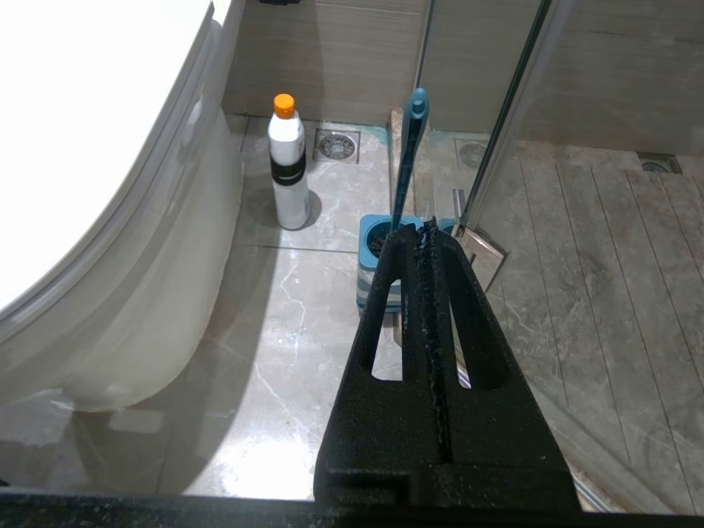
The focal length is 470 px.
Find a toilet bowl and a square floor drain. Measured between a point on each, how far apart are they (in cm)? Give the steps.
Toilet bowl: pixel (73, 166), depth ≈ 38.4 cm
Square floor drain: pixel (337, 141), depth ≈ 102.5 cm
Difference in the image plane ≈ 25.4 cm
Depth difference = 102.5 − 38.4 = 64.1 cm
Distance = √(difference in the image plane² + depth difference²) = √(25.4² + 64.1²) = 68.9 cm
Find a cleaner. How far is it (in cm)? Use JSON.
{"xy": [285, 129], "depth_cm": 71.7}
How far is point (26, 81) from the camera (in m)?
0.431
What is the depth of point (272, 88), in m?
0.984
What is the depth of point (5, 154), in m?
0.385
